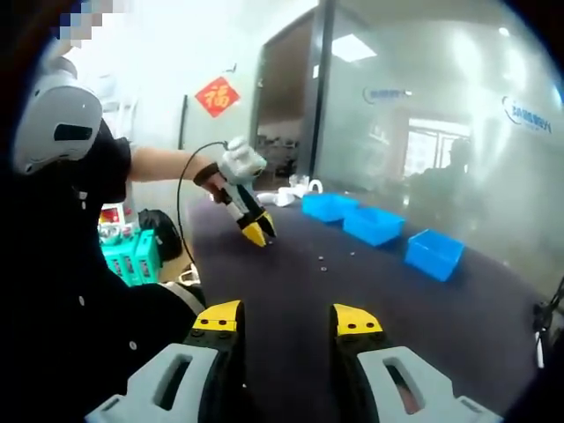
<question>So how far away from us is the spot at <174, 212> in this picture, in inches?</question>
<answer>About 62.9 inches.</answer>
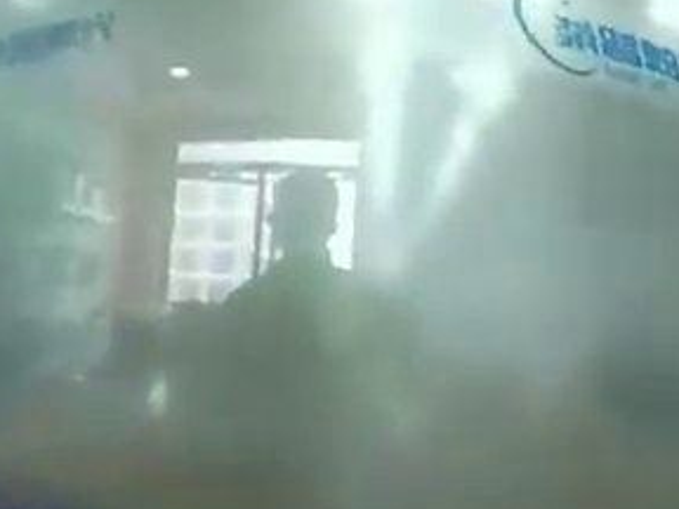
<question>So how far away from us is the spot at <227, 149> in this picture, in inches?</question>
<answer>About 17.3 inches.</answer>
